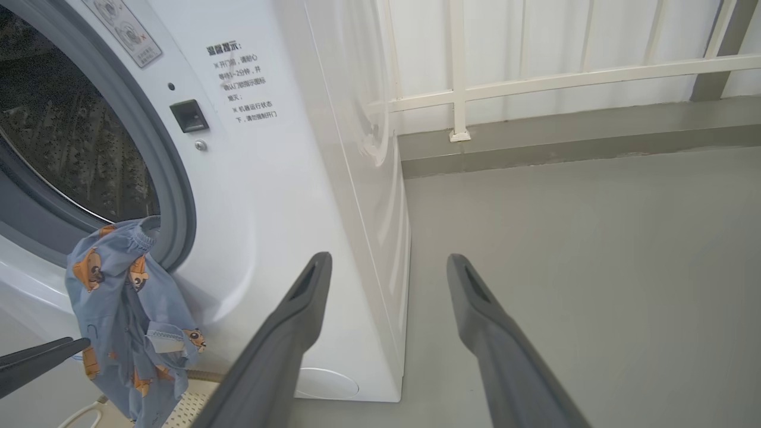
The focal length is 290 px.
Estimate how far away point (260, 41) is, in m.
0.161
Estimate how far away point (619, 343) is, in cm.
43.7
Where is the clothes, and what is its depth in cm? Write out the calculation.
Position in the image: (124, 310)
Opposite edges: (90, 341), (188, 308)
Apparent size = √((188 − 90)² + (341 − 308)²) = 103 px
Real size ≈ 10.2 cm
Distance = focal length × real size ÷ apparent size = 290 × 10.2 ÷ 103 = 28.7 cm
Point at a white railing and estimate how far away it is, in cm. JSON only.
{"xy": [537, 85], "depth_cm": 85.6}
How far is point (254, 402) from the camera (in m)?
0.055
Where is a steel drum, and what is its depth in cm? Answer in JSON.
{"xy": [59, 131], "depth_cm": 43.5}
